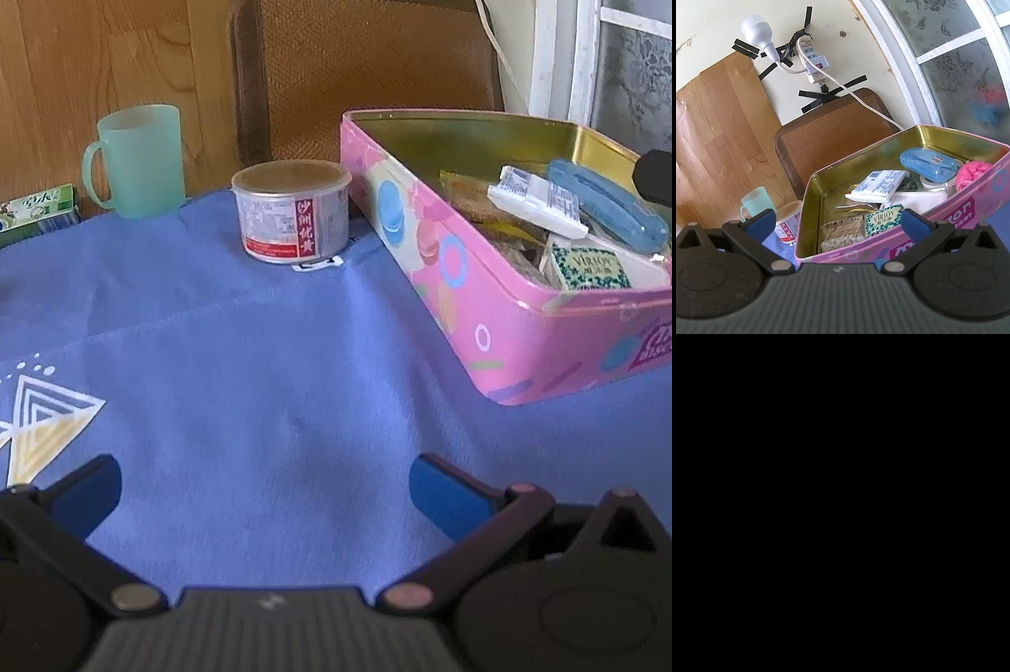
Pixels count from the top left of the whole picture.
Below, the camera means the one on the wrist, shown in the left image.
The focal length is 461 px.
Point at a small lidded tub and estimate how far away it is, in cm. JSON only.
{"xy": [291, 214], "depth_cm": 29.4}
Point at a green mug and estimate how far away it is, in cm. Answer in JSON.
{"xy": [137, 161], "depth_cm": 38.7}
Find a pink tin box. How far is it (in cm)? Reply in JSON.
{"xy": [501, 323], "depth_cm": 18.7}
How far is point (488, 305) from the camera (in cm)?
19.4
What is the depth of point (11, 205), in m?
0.416
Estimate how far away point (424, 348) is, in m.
0.239
